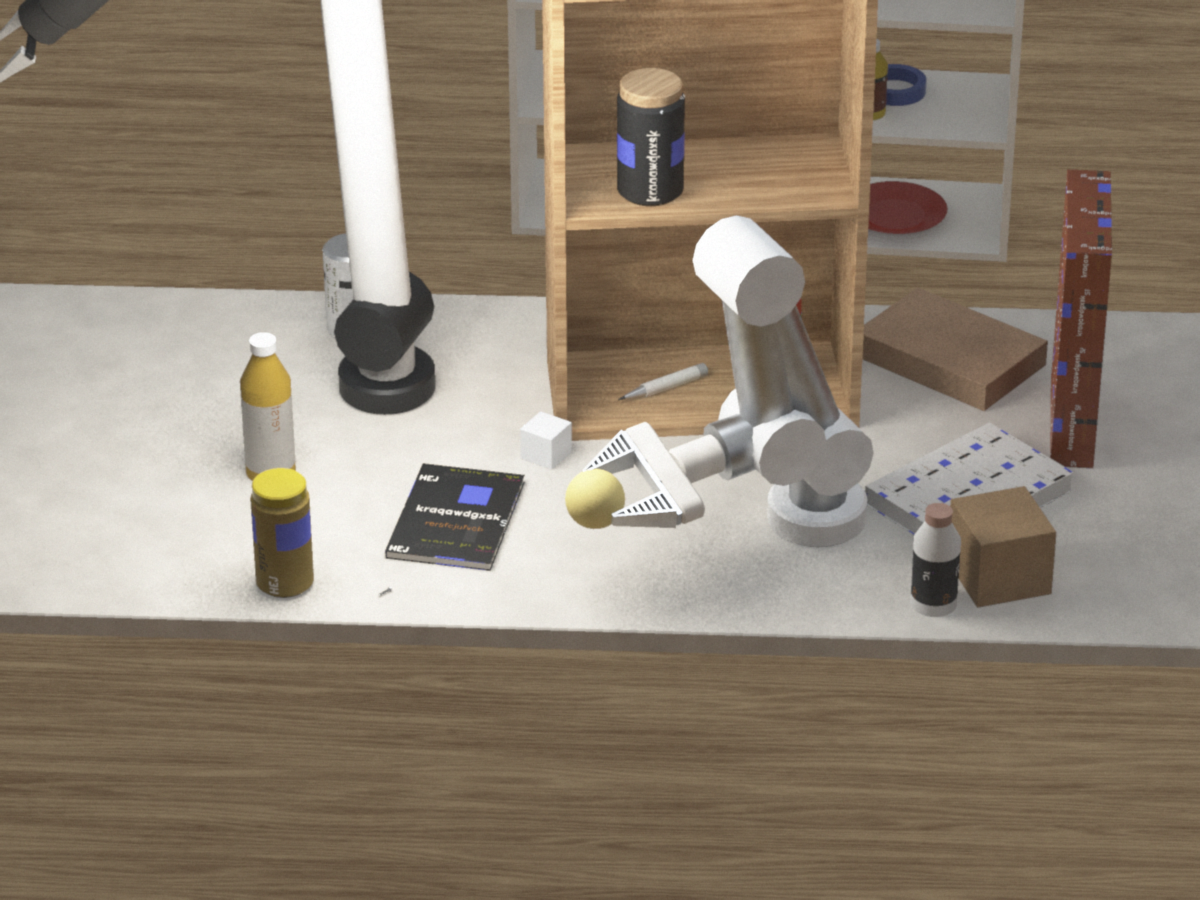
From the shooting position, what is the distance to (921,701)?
535.6 cm

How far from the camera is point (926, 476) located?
172.18 inches

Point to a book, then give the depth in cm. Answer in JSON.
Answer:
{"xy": [455, 517], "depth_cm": 433.5}

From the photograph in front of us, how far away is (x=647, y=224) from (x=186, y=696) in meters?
1.37

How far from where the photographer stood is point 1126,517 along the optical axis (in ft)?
14.27

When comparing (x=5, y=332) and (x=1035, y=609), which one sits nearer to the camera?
(x=1035, y=609)

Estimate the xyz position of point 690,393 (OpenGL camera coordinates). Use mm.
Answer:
(109, 68, -4544)

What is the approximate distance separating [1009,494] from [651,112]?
1.939 feet

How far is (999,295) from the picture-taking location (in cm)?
625.7

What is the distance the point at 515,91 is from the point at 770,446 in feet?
7.18

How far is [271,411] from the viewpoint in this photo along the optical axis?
4.35 metres

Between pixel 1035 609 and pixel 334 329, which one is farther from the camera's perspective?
pixel 334 329

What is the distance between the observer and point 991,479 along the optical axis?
14.331 feet

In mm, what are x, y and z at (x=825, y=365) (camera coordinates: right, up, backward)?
(275, 103, -4595)

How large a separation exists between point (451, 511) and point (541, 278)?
1.99 m

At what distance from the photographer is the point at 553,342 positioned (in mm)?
4451

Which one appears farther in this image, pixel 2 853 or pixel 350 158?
pixel 2 853

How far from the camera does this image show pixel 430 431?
14.765 ft
